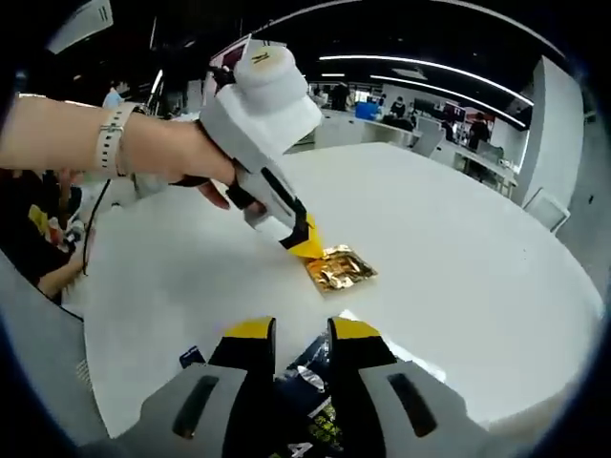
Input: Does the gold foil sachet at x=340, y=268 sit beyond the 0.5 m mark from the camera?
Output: no
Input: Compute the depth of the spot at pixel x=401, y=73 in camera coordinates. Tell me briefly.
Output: 3.785 m from the camera.
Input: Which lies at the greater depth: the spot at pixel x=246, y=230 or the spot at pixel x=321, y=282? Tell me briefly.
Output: Probably the spot at pixel x=246, y=230.
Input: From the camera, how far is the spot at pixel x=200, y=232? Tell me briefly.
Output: 0.254 m or so.
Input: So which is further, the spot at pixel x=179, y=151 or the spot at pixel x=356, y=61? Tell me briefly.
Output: The spot at pixel x=356, y=61, I'd say.
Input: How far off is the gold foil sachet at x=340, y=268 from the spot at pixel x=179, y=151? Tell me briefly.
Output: Looks like 0.186 m.
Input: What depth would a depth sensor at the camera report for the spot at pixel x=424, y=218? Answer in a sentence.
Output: That's 0.314 m.
